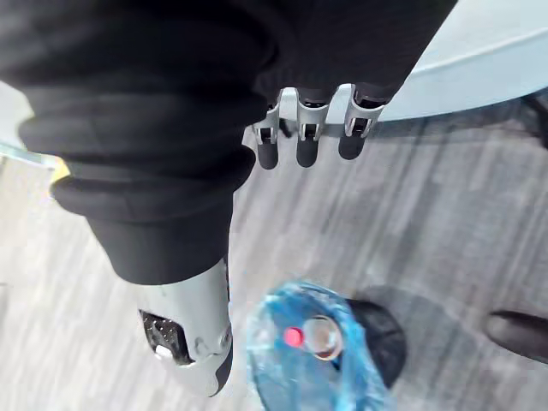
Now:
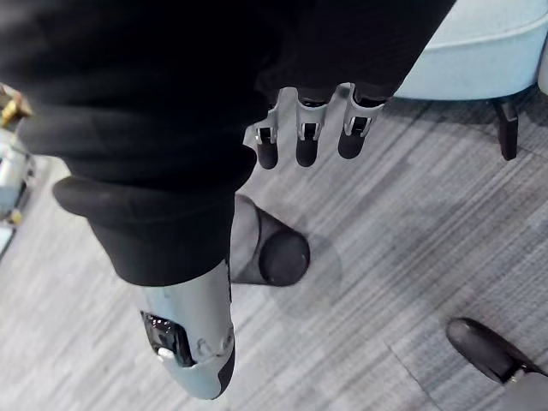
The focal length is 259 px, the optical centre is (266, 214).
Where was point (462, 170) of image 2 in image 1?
[507, 175]
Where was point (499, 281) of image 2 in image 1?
out of view
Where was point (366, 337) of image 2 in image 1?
out of view
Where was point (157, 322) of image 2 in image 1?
on the gripper
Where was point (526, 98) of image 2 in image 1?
hidden
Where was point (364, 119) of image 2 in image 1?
on the gripper
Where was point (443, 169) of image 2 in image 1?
[484, 179]
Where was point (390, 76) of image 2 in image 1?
on the gripper
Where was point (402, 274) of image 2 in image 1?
[501, 318]
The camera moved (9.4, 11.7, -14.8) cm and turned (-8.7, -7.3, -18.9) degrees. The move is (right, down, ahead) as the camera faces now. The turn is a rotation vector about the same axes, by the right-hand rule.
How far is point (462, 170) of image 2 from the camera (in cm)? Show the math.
In image 1: (507, 175)
Lens distortion: small
Corrected for the turn = (507, 175) rotated by (8.7, 7.3, 18.9) degrees = (587, 226)
Shift in x = 587 − 462 = 125 px
Pixels from centre = 587 − 266 = 321 px
Depth = (focal length × move right − pixels from centre × move ahead) ÷ shift = (259 × 9.4 − 321 × (-14.8)) ÷ 125 = (2434.6 − (-4750.8)) ÷ 125 = 7185.4 ÷ 125 = 57.5 cm
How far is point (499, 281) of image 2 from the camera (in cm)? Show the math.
In image 1: out of view, so can't triangulate
Depth by eye ≈ 48.0 cm
